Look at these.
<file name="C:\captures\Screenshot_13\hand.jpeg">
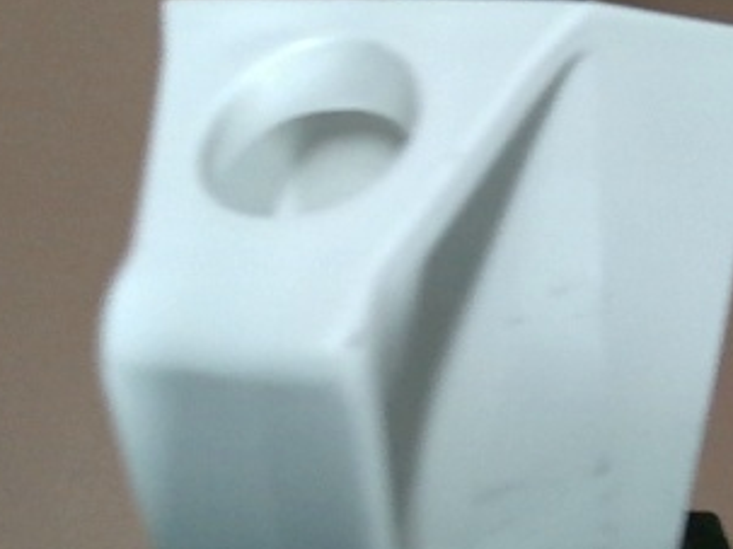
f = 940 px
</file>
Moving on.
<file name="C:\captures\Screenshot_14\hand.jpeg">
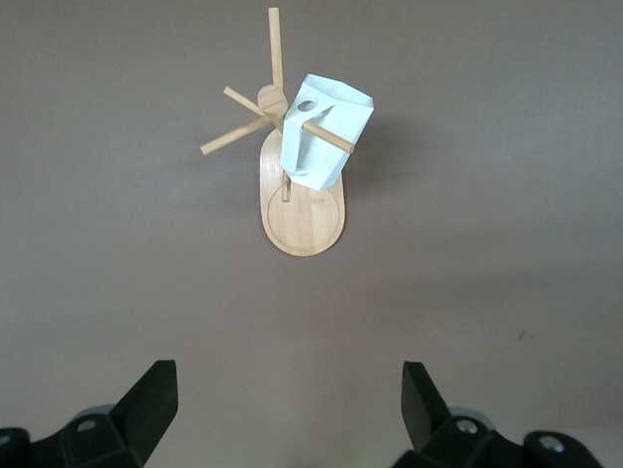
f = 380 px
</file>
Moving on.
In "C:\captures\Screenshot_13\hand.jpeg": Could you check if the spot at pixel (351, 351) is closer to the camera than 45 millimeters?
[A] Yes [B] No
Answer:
[B] No
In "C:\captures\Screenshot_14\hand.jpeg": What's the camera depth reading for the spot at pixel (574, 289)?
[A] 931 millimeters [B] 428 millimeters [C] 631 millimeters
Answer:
[C] 631 millimeters
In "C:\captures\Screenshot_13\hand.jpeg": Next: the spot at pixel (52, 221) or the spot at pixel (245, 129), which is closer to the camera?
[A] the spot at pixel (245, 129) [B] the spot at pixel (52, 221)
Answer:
[A] the spot at pixel (245, 129)
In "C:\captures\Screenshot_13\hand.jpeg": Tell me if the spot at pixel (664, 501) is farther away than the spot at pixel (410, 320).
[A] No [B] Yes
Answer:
[B] Yes
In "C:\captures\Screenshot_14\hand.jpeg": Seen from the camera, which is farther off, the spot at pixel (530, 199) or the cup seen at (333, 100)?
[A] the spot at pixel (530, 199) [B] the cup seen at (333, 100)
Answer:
[A] the spot at pixel (530, 199)
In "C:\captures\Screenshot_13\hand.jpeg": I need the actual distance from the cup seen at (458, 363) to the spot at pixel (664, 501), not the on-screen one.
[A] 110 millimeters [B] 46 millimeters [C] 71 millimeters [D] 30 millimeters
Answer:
[B] 46 millimeters
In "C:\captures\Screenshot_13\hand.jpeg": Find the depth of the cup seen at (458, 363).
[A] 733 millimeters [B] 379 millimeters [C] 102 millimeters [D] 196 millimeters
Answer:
[C] 102 millimeters
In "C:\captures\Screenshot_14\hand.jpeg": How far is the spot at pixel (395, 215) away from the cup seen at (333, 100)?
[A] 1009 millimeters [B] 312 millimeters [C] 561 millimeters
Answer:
[B] 312 millimeters
